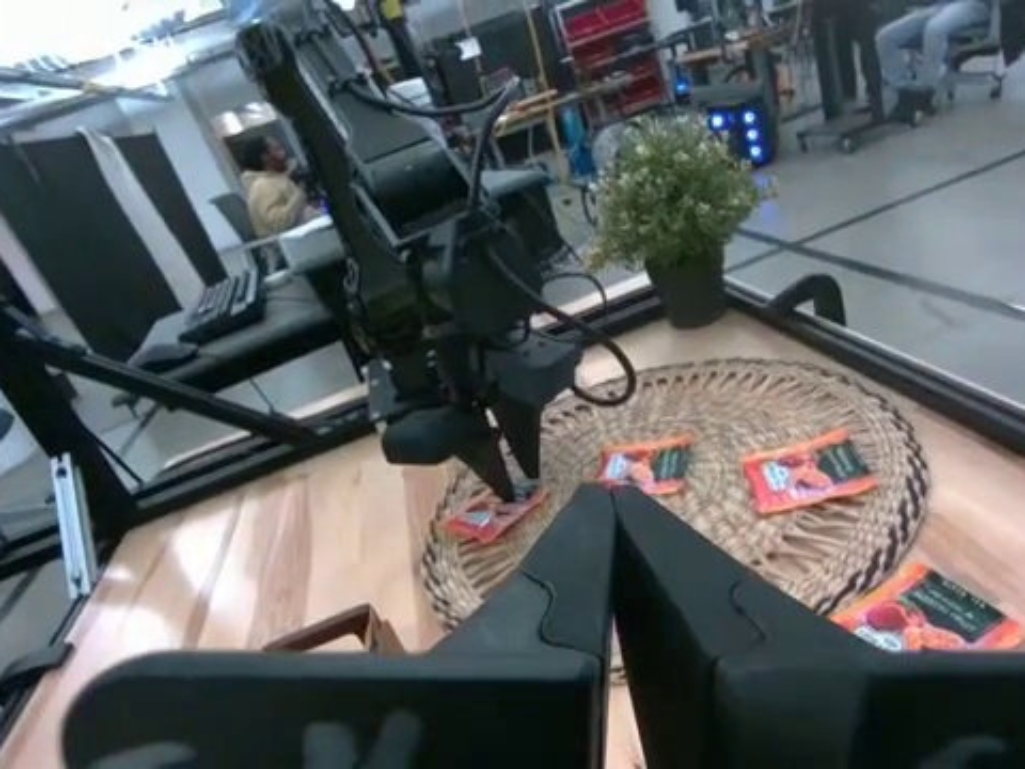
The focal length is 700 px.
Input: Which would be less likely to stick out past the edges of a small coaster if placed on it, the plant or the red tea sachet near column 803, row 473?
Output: The red tea sachet
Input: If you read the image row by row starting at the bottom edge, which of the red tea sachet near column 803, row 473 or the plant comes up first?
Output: The red tea sachet
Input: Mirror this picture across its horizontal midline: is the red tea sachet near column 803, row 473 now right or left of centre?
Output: Right
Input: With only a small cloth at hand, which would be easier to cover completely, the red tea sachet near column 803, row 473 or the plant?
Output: The red tea sachet
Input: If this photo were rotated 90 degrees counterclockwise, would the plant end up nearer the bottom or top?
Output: Top
